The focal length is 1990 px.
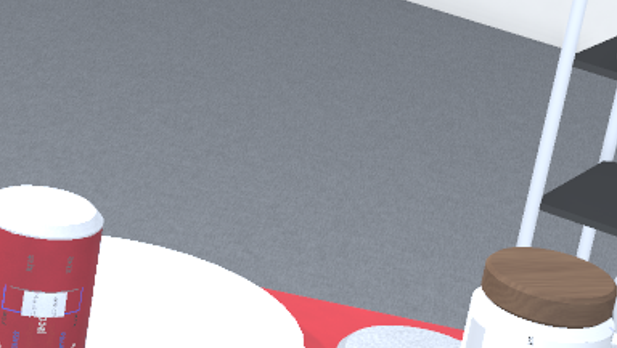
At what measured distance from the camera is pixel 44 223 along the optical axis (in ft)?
2.75

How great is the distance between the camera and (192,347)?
3.476 ft

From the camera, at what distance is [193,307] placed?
1.10 m

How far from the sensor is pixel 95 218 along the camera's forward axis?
856mm

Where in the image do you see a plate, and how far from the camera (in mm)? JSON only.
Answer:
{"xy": [138, 326], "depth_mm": 1073}

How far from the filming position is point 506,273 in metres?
0.90
